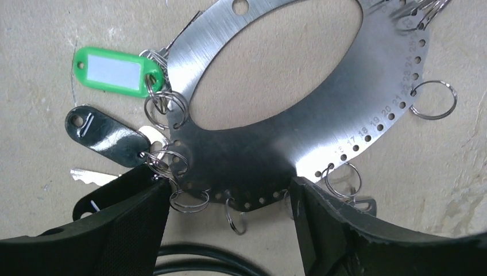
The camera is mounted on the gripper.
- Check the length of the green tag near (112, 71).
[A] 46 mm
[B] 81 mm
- A
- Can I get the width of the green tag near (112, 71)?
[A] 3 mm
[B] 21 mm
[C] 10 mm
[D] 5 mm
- B
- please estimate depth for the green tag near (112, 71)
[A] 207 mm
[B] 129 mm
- B
